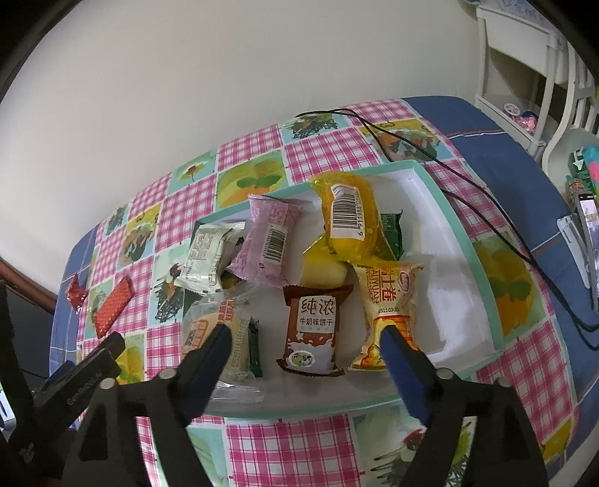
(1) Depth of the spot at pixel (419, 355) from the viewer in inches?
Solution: 3.0
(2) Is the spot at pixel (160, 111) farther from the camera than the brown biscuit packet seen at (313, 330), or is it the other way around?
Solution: spot at pixel (160, 111)
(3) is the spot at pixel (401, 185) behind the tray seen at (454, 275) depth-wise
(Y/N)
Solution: Y
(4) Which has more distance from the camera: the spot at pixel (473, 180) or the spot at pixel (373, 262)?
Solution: spot at pixel (473, 180)
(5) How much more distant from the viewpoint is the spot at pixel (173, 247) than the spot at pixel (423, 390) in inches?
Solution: 9.8
